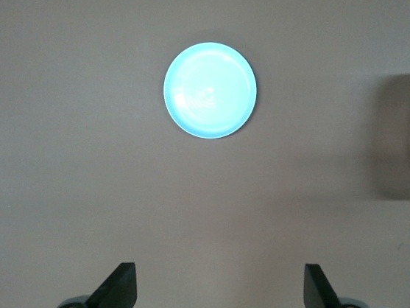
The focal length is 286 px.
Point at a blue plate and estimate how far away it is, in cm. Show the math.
Position in the image: (210, 91)
Opposite edges: (210, 42), (210, 138)
Size in pixels = 138 - 42 = 96 px
Physical size ≈ 18.6 cm
Depth = focal length · physical size / size in pixels = 286 · 18.6 / 96 = 55.4 cm
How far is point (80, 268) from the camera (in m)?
0.658
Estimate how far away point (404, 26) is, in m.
0.547
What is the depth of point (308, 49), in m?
0.560
